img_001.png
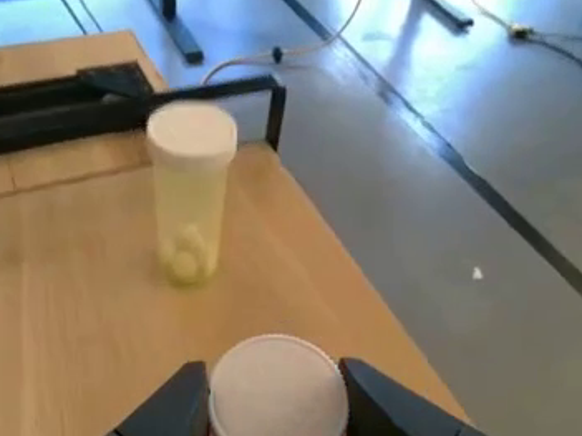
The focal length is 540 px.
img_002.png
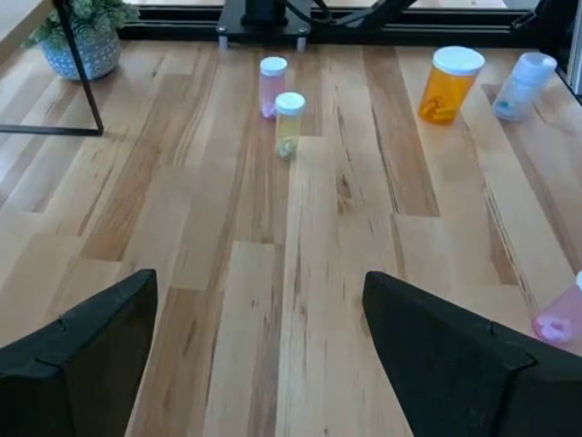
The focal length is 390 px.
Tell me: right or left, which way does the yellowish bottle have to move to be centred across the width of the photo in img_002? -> left
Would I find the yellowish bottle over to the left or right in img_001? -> left
